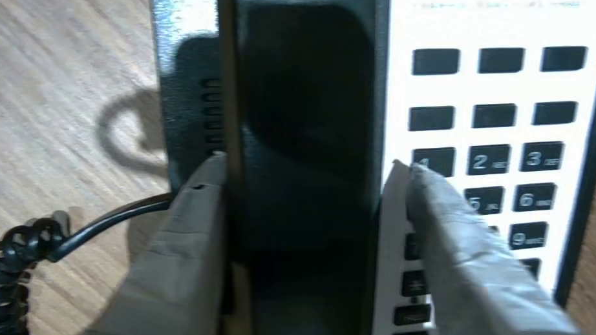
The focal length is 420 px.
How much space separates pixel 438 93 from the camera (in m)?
0.14

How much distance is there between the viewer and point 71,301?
0.573ft

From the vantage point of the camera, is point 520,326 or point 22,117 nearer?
point 520,326

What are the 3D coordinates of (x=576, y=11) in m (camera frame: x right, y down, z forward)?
(0.090, -0.050, 0.143)

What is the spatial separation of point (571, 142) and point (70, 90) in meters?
0.19

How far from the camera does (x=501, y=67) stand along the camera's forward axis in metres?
0.14

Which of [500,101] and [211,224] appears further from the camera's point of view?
[500,101]

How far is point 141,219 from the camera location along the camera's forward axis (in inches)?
6.91

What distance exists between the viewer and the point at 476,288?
91mm

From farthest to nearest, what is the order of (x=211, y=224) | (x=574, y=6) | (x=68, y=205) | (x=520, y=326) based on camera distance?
1. (x=68, y=205)
2. (x=574, y=6)
3. (x=211, y=224)
4. (x=520, y=326)

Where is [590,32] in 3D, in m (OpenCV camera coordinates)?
(0.096, -0.044, 0.146)

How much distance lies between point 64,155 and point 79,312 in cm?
6.8

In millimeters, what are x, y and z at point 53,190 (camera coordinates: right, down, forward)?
(-99, 9, 167)

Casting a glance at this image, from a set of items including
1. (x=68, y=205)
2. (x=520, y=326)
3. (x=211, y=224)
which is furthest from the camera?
(x=68, y=205)

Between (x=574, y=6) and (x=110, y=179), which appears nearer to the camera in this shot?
(x=574, y=6)

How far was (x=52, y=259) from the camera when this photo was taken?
155 mm

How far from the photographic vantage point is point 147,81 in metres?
0.17

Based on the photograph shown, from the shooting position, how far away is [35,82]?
15.9 cm

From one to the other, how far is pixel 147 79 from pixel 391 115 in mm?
94

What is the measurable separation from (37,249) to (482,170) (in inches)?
6.47

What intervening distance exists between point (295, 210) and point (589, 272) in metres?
0.21

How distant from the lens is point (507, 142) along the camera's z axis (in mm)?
151

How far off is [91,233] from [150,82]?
0.205 feet
